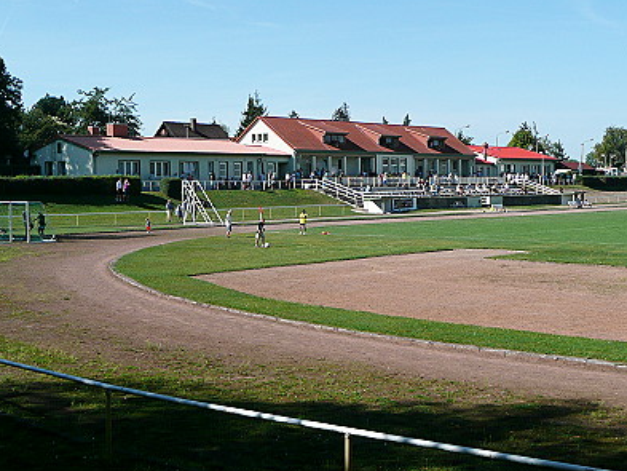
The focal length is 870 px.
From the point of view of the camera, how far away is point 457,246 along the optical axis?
131ft

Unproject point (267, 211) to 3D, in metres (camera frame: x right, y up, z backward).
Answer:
(-3.57, 1.85, -67.51)

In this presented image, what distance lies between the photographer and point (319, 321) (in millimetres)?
19277

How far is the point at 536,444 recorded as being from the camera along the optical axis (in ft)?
31.5

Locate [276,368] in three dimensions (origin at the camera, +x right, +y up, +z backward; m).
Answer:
(-0.61, -2.21, -14.51)

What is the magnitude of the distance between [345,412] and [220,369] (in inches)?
146

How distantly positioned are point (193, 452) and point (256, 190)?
70205mm

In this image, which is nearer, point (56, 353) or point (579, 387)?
point (579, 387)

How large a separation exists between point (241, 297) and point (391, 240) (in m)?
21.2

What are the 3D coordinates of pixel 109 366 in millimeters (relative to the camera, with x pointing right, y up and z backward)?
(-3422, -2199, -14804)

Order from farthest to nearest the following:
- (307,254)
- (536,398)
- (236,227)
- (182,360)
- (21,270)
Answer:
(236,227)
(307,254)
(21,270)
(182,360)
(536,398)

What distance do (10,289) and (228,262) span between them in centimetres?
983

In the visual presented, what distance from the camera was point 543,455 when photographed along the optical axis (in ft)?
30.0

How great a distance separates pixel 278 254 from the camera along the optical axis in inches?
1446

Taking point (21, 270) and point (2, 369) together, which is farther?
point (21, 270)

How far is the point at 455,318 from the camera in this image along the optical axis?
66.2 ft

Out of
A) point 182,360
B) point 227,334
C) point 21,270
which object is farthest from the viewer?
point 21,270

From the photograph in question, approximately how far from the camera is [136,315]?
68.5 ft

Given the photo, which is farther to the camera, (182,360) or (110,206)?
(110,206)

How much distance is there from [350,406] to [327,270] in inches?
763

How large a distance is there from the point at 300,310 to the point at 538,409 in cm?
1019

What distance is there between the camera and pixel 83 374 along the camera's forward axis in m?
14.1

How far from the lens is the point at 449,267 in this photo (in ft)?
103
